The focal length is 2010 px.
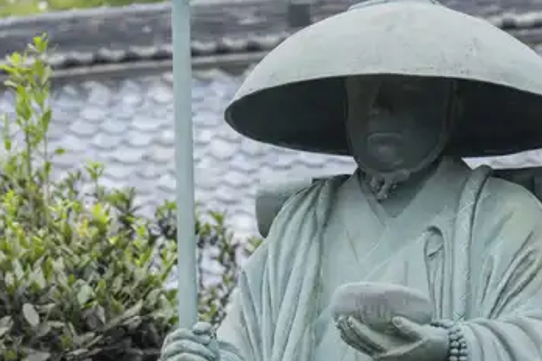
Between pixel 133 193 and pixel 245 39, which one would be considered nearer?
pixel 133 193

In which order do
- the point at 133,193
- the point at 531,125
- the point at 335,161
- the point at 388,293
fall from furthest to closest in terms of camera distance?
the point at 335,161 → the point at 133,193 → the point at 531,125 → the point at 388,293

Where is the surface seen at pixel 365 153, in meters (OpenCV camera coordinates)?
(0.28, -0.08, 6.02)

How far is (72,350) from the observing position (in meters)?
9.51

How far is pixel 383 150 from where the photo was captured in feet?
19.6

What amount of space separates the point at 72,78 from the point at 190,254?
33.1ft

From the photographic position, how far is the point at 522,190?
594 centimetres

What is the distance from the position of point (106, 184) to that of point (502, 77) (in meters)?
8.41

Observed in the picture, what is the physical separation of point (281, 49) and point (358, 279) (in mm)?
755

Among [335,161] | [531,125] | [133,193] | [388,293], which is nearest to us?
[388,293]

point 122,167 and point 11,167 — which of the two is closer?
point 11,167

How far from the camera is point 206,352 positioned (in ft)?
18.4

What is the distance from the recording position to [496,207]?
5876 mm

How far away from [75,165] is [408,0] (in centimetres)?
868

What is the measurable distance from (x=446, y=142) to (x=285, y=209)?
1.73 ft

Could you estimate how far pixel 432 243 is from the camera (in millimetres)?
5856

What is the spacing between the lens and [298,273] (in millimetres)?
5919

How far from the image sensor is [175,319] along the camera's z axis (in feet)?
31.9

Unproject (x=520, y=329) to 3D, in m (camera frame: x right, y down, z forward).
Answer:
(0.69, 0.41, 5.58)

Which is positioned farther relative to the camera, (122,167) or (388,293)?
(122,167)

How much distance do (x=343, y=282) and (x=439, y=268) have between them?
0.30m

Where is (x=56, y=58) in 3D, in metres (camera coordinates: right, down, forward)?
(-1.67, -0.95, 15.58)

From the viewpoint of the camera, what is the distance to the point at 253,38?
603 inches
